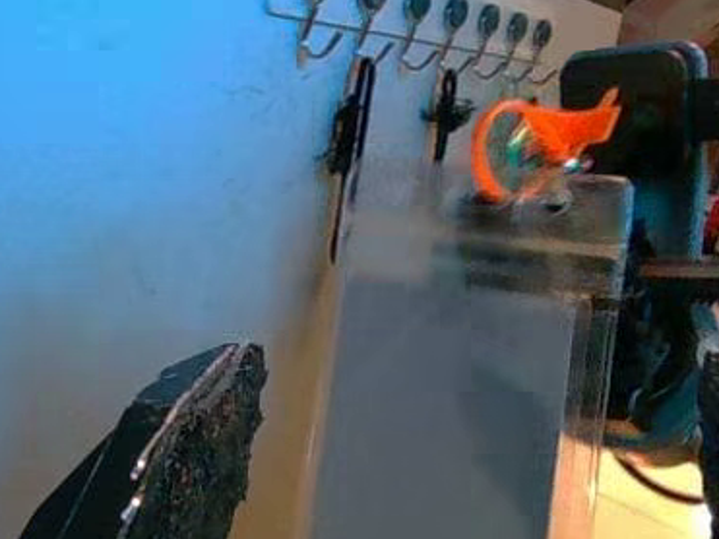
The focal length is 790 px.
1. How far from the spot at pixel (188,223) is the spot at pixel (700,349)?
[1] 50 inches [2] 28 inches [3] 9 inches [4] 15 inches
3
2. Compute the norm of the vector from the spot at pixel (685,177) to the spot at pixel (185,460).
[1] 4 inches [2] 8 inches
2
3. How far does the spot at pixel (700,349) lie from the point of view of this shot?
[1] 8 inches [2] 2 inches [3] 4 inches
1
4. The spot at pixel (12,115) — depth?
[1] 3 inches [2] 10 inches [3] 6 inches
2
